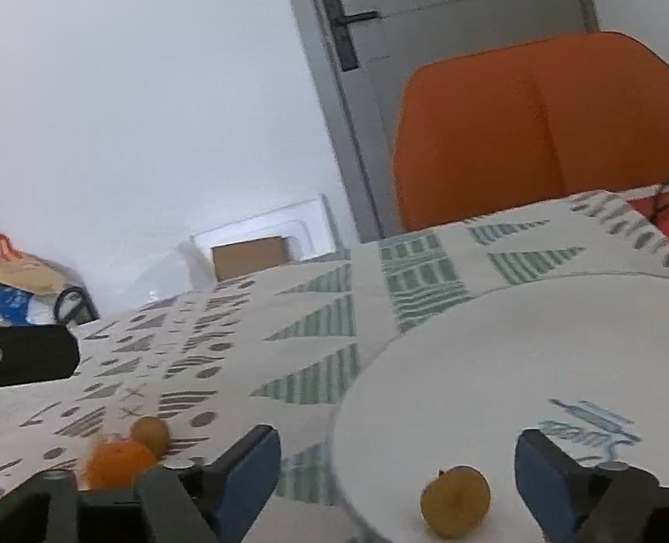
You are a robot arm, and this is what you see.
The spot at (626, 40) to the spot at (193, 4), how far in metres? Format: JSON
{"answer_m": 1.35}
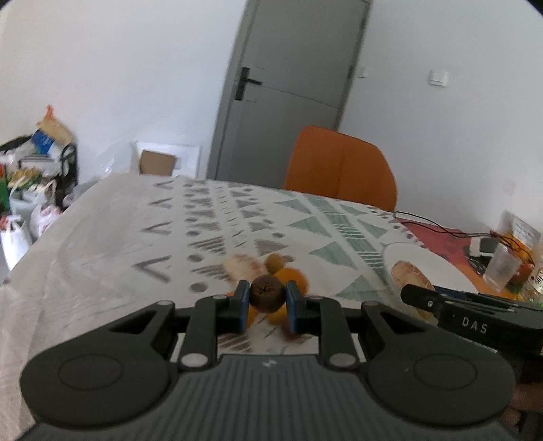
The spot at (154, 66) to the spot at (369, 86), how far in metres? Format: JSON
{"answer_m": 1.43}
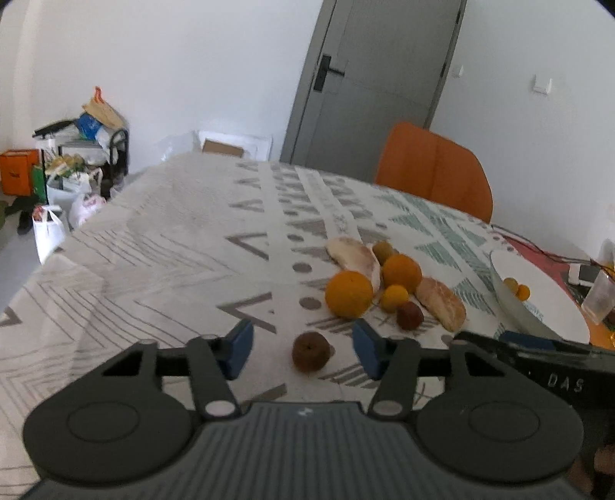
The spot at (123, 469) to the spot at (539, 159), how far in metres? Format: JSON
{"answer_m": 1.35}
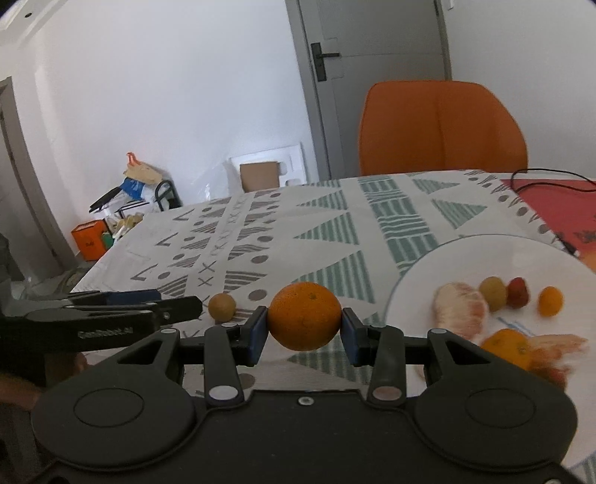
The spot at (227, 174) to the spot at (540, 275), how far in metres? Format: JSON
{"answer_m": 1.61}
